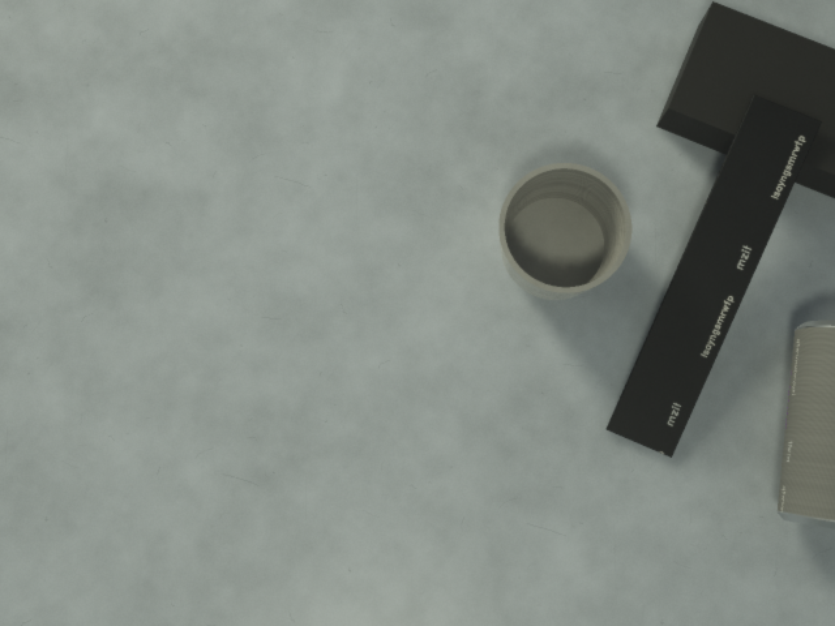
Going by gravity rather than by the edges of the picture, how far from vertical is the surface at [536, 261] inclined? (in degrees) about 90°
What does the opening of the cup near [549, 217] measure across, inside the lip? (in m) about 0.073 metres
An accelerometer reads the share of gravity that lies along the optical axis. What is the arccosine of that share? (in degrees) about 7°
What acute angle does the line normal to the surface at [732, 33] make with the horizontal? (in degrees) about 90°
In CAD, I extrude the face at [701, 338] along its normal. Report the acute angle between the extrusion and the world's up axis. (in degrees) about 11°
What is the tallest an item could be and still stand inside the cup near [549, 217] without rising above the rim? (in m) about 0.058 metres
